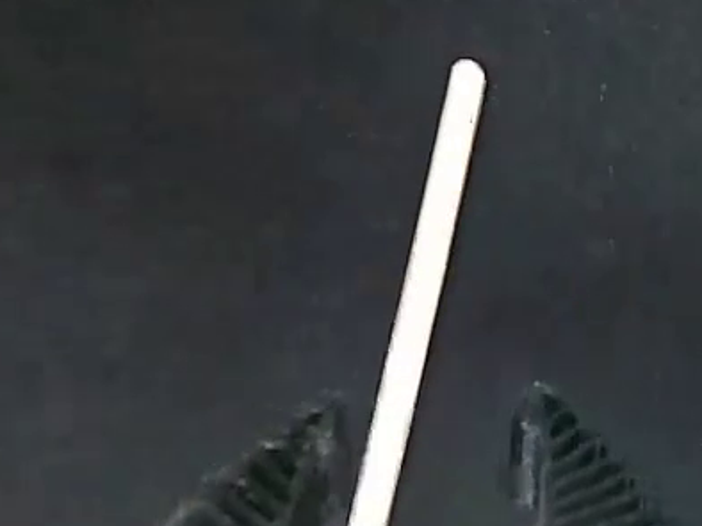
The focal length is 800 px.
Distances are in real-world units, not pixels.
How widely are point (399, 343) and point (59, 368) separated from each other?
2.71 inches

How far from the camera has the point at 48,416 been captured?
0.169 m

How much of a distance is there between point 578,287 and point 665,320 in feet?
0.071

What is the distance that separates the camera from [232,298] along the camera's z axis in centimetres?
16.9

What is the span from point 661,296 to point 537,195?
0.119 feet

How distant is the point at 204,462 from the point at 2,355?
4.5cm

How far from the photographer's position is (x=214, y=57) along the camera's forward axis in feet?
0.540

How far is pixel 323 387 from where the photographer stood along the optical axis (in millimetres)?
171

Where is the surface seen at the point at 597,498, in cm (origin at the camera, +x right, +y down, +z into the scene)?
(3.2, 3.0, 9.9)

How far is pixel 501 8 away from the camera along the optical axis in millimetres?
165

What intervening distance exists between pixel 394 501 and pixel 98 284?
77 millimetres

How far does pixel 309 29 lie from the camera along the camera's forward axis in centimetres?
16.5

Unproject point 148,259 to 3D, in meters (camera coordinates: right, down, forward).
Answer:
(-0.040, 0.000, 0.167)

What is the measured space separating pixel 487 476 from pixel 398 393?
28mm

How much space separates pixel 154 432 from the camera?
0.170m

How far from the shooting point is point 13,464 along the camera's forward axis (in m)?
0.169

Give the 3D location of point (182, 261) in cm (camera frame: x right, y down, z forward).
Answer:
(-3.4, 0.0, 16.8)

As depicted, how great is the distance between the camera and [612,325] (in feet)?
0.563
